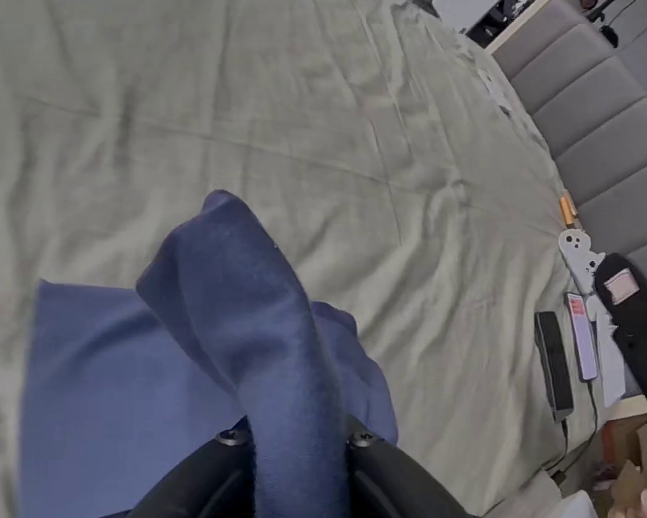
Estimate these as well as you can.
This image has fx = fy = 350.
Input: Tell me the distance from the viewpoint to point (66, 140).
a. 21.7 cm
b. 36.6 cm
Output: a
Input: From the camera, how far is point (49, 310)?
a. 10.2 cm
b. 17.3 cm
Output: b
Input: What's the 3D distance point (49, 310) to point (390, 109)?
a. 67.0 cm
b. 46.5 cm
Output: b
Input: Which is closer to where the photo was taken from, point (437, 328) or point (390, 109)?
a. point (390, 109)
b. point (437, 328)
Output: b
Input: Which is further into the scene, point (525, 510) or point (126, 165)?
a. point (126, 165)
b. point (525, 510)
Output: b
